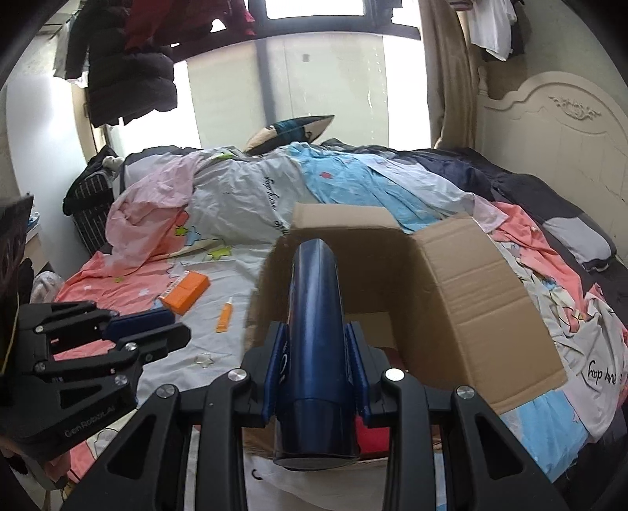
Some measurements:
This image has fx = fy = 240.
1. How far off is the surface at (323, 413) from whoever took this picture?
I'd say 7cm.
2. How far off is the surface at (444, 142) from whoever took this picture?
I'd say 117cm.
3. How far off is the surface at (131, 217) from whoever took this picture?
I'd say 54cm.
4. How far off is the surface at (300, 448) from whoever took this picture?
I'd say 7cm.
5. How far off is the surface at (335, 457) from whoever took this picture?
I'd say 7cm.
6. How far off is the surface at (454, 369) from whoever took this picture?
I'd say 15cm.
